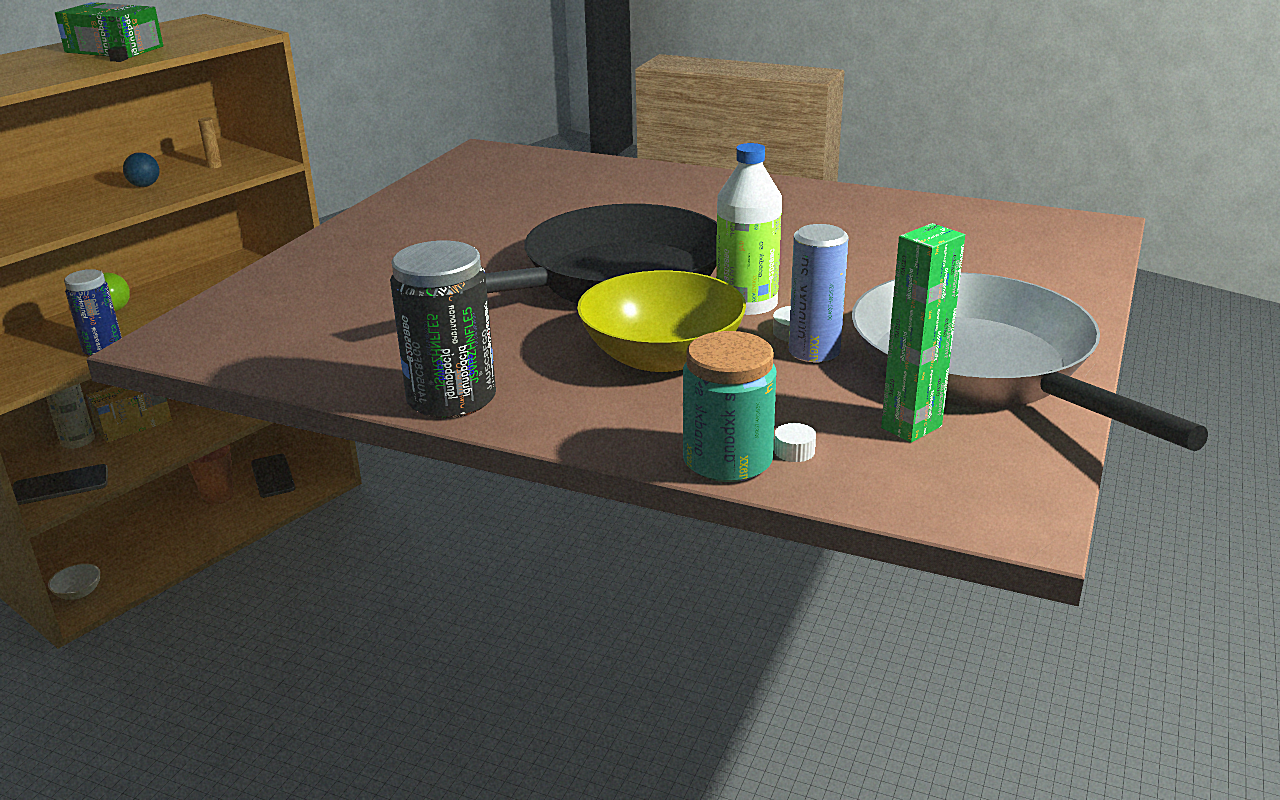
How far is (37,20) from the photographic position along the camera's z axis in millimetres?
2932

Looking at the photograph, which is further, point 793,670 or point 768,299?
point 793,670

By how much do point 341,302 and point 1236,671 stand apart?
4.944 ft

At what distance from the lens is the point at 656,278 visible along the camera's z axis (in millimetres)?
1289

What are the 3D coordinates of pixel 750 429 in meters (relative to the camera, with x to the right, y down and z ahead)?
(0.093, 0.025, 1.005)

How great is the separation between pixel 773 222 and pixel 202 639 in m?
1.306

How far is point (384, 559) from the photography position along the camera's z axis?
2216 millimetres

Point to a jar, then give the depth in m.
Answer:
[728, 406], 0.991 m

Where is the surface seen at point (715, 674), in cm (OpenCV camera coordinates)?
(12.2, 44.3, 193.3)

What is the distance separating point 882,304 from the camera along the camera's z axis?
4.171 ft

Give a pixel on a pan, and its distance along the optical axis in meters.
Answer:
[1019,345], 1.237 meters

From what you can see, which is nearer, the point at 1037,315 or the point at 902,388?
the point at 902,388

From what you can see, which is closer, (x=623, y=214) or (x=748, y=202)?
(x=748, y=202)

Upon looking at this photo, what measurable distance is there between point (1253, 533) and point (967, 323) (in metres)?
1.279

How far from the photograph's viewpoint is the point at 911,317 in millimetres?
1032

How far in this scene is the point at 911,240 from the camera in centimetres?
100.4

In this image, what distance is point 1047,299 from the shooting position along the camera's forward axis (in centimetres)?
125.4

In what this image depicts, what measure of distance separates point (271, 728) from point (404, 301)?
1035 mm

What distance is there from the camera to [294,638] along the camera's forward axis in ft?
6.659
